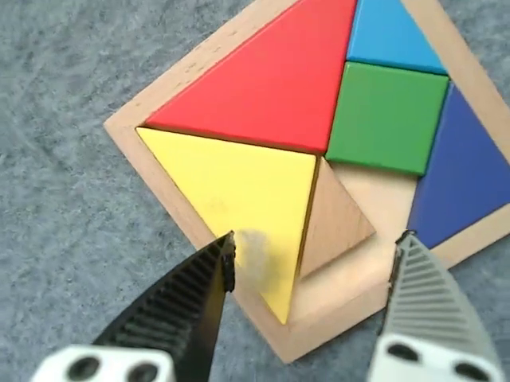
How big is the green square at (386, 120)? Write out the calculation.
Real size ≈ 3.5 cm
Edge pixels: (379, 167), (395, 68)
Apparent size = √((395 - 379)² + (167 - 68)²) = 100 px
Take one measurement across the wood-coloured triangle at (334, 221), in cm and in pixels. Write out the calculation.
Real size ≈ 2.4 cm
Edge pixels: (310, 217), (373, 228)
Apparent size = √((373 - 310)² + (228 - 217)²) = 64 px
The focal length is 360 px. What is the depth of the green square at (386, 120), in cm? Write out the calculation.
Distance from the camera = focal length · real size / apparent size = 360 · 3.5 / 100 = 12.6 cm
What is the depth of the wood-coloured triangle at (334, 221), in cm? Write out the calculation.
Distance from the camera = focal length · real size / apparent size = 360 · 2.4 / 64 = 13.5 cm
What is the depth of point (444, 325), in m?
0.08
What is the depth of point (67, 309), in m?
0.16
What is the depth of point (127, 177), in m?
0.15
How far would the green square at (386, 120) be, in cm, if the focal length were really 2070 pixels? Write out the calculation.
Distance from the camera = focal length · real size / apparent size = 2070 · 3.5 / 100 = 72.5 cm
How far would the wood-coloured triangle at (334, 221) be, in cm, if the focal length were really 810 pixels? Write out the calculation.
Distance from the camera = focal length · real size / apparent size = 810 · 2.4 / 64 = 30.4 cm
